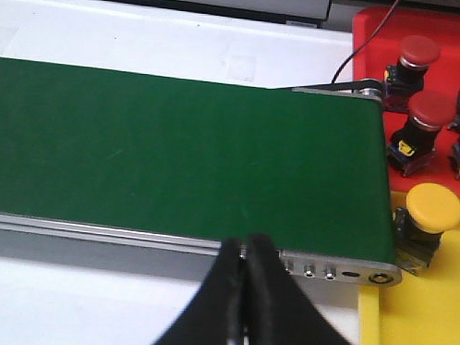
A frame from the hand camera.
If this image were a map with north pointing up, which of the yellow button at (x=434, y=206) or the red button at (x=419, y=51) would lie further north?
the red button
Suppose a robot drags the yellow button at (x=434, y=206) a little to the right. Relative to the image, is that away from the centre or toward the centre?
away from the centre
